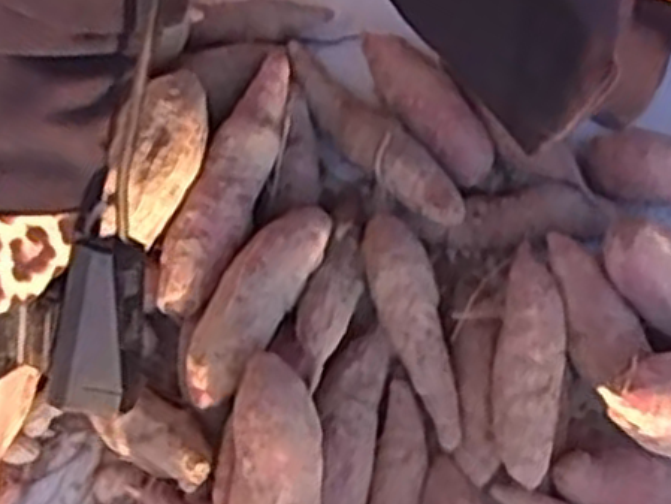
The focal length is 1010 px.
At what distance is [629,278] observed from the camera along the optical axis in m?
0.513

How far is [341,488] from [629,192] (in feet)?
0.768

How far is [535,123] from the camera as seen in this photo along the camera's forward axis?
0.392m

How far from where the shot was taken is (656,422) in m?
0.469

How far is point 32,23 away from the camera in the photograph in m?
0.348

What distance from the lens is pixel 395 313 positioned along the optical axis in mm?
530

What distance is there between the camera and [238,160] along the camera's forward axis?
1.768 ft

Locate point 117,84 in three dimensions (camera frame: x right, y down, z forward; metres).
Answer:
(-0.086, -0.066, 0.393)

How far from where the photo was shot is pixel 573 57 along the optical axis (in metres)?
0.344

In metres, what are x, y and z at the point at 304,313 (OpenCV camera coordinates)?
(-0.016, 0.032, 0.529)

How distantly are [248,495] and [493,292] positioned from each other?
170mm

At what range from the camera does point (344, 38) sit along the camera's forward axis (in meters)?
0.639

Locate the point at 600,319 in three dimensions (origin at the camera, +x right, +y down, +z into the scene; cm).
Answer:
(13.6, 3.4, 52.4)

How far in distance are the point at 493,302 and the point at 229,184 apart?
0.154 metres

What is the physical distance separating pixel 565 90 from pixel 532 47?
2.2cm

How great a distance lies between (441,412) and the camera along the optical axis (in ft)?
1.731
